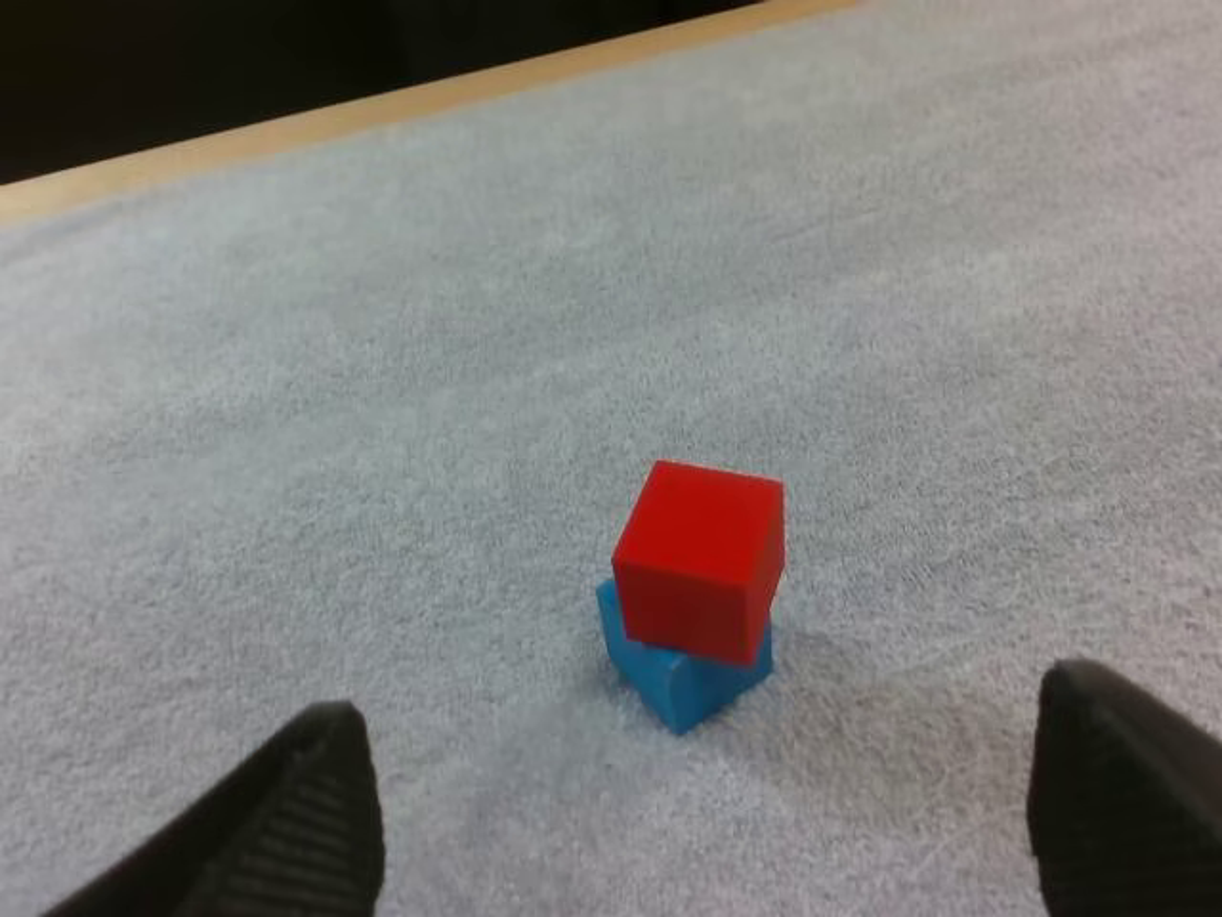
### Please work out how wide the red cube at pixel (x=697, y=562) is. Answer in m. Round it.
0.03 metres

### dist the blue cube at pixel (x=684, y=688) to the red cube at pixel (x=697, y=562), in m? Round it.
0.04 metres

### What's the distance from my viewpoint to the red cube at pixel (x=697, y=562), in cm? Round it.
22 centimetres

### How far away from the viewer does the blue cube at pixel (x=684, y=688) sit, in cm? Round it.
26 centimetres

